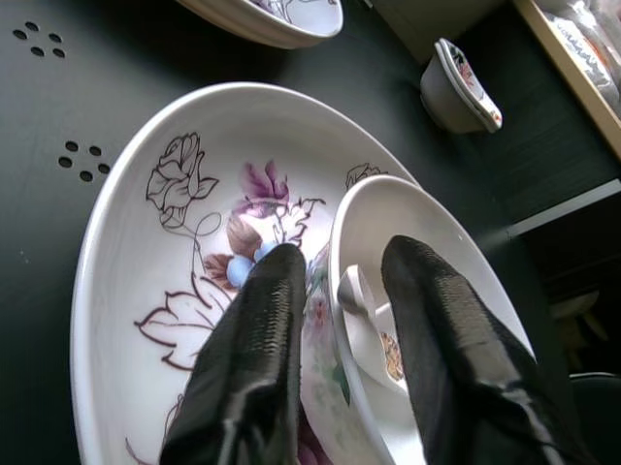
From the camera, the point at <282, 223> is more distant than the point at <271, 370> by 115 mm.
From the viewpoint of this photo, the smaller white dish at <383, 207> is 171 mm away.
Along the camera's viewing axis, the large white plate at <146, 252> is 117 mm out.
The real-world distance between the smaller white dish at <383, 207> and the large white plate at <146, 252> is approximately 99 mm.
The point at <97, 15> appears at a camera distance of 162 mm.
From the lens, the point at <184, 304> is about 125 mm away.
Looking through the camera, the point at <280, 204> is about 180 mm away.
